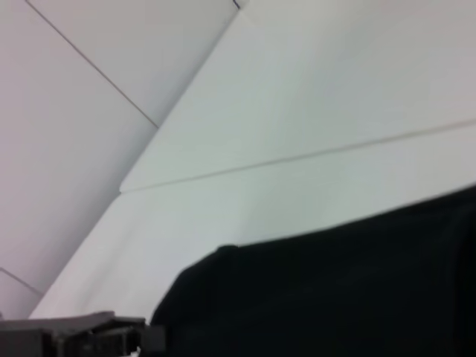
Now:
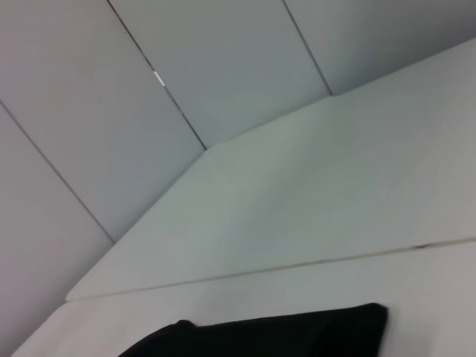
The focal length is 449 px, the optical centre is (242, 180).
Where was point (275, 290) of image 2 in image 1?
[353, 173]
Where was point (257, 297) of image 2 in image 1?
[331, 183]
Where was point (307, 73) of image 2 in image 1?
out of view
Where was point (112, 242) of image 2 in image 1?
[155, 127]
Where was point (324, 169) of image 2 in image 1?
[395, 17]
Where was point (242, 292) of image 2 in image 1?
[312, 177]
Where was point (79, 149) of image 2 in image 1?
[101, 28]
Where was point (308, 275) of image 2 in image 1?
[393, 153]
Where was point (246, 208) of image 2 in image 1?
[300, 77]
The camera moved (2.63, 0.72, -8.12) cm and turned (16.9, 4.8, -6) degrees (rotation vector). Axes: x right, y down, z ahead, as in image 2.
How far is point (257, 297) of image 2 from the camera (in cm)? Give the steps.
In image 1: (331, 183)
Lens distortion: small
Without the rotation = (331, 183) rotated by (-16.9, -4.8, 6) degrees = (288, 326)
Shift in x = 288 − 257 = 31 px
Pixels from centre = 288 − 242 = 46 px
Depth = (focal length × move right − pixels from centre × move ahead) / shift = (449 × 2.63 − 46 × (-8.12)) / 31 = (1180.87 − (-373.52)) / 31 = 1554.39 / 31 = 50.1 cm
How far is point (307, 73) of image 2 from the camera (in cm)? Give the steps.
In image 1: out of view, so can't triangulate
Depth ≈ 106.3 cm
